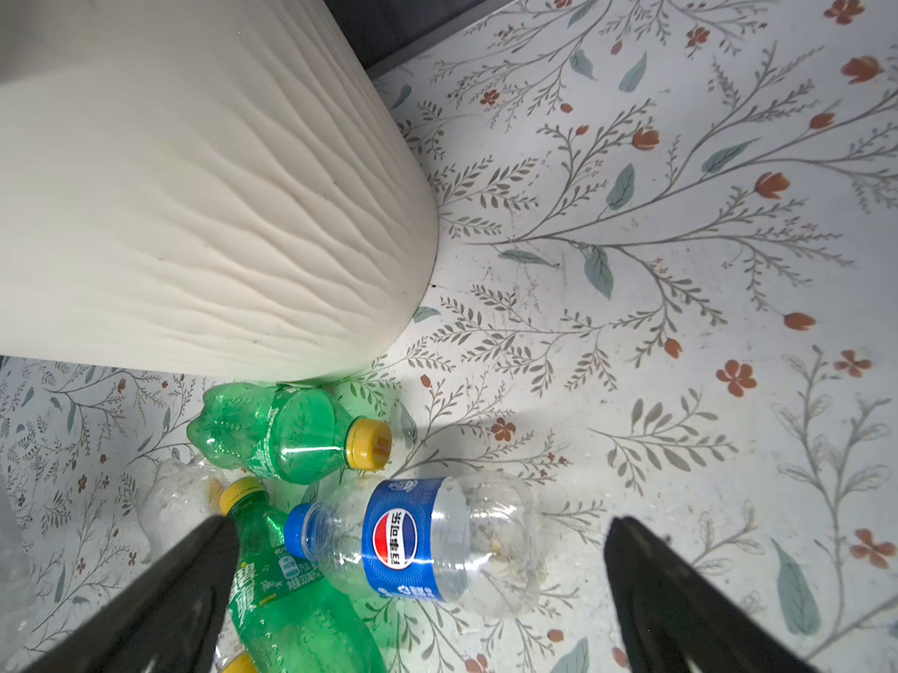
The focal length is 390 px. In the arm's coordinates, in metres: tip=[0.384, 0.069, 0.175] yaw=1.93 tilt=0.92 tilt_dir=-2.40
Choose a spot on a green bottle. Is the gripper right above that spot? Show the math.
Green bottle: pixel (304, 632)
Spot straight below the gripper: (531, 501)
Offset right in the image ≈ -0.128 m
Offset up in the image ≈ -0.064 m
Image right, in the arm's axes = (cos(yaw), sin(yaw)) = (cos(1.93), sin(1.93)) = (-0.352, 0.936)
Image up, in the arm's axes = (-sin(yaw), cos(yaw)) = (-0.936, -0.352)
Move = offset right × image right + offset up × image up = -0.128 × (-0.352, 0.936) + (-0.064) × (-0.936, -0.352) = (0.105, -0.097) m
Goal = tip + move = (0.384, 0.069) + (0.105, -0.097) = (0.489, -0.028) m
Length of the move = √(0.105² + (-0.097)²) = 0.143 m
Lined up (within 0.02 m)? 0.143 ≥ 0.02, so no
